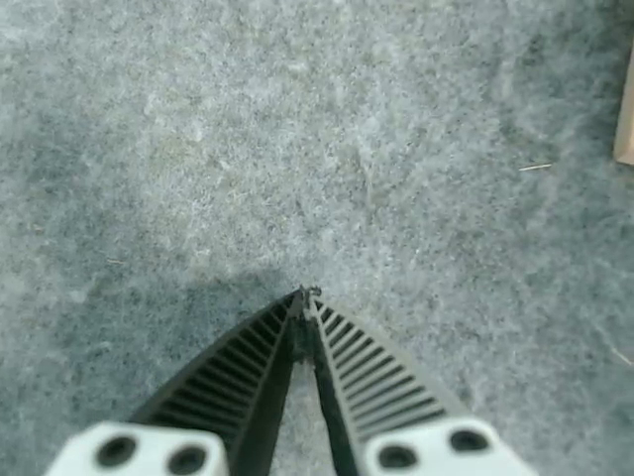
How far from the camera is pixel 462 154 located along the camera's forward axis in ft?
0.441

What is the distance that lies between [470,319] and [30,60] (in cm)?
17.1

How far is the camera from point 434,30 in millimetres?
141

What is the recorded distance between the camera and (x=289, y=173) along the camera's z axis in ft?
0.458

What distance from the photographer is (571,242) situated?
0.127 meters

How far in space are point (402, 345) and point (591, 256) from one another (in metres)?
0.059

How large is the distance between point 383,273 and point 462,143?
46 millimetres

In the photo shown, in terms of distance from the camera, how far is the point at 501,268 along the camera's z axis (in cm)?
12.9

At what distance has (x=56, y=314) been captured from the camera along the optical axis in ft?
0.468

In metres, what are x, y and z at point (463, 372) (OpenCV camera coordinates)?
(0.041, 0.038, 0.126)

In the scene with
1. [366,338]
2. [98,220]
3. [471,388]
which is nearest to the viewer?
[366,338]

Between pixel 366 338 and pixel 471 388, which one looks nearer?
pixel 366 338

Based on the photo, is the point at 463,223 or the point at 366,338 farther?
the point at 463,223

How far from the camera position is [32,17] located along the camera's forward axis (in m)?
0.161

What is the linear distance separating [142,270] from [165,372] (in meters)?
0.032

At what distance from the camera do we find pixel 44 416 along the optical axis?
0.453ft

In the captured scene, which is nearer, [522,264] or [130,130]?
[522,264]

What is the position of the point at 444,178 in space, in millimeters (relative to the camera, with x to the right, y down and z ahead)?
(38, -18, 134)

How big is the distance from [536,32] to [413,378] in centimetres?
11.3

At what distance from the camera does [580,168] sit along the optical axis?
0.130m

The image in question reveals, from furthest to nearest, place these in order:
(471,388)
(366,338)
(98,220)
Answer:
(98,220), (471,388), (366,338)

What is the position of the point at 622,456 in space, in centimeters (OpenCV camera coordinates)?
(8.2, 5.8, 11.8)

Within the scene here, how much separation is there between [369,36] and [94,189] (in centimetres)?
10.2
